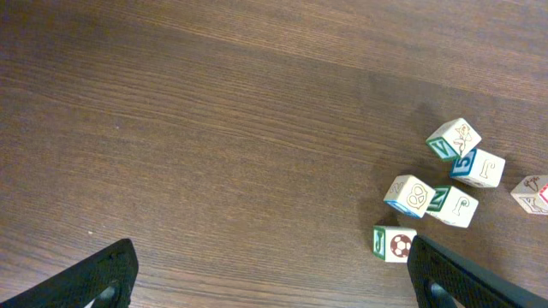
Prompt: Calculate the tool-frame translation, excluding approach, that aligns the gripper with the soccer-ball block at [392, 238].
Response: 11.1 cm to the right, then 11.2 cm down

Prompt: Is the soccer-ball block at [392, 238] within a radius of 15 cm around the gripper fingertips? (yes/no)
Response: no

